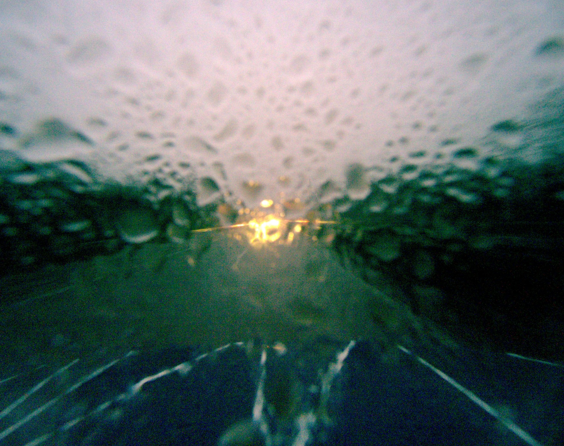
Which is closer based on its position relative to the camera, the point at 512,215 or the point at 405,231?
the point at 405,231

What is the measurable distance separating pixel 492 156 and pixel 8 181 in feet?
199

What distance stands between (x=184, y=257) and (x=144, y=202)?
170ft

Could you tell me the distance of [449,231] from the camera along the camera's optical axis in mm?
5635

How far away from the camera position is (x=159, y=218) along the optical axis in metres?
56.6

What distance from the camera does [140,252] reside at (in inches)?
563

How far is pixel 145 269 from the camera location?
8655 mm

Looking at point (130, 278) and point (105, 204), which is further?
point (105, 204)

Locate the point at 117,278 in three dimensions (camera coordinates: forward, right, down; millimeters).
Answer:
(7333, -5254, 1767)

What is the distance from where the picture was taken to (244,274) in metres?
5.86

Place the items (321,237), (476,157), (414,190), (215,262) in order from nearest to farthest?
1. (215,262)
2. (321,237)
3. (476,157)
4. (414,190)

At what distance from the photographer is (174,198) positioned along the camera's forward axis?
60.9 meters

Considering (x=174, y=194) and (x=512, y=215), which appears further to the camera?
(x=174, y=194)

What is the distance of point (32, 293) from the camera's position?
592 centimetres

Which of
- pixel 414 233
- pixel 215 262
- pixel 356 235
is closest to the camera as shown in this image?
pixel 414 233

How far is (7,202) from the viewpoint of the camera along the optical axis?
2278cm

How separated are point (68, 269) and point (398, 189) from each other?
71049 mm

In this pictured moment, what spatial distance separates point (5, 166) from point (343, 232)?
32.0m

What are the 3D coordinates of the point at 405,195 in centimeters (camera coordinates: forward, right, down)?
(6409, 3277, -737)

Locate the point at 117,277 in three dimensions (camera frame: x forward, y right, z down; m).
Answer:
(7.44, -5.32, 1.77)

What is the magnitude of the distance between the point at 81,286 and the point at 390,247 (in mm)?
9534

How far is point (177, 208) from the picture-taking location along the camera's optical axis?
57672mm

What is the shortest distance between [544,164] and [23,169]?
5969 cm
